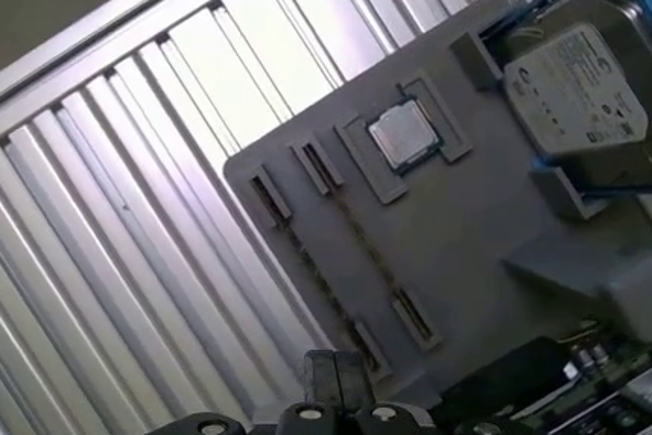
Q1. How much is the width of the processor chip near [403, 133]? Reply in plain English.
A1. The processor chip near [403, 133] is roughly 1.3 inches across.

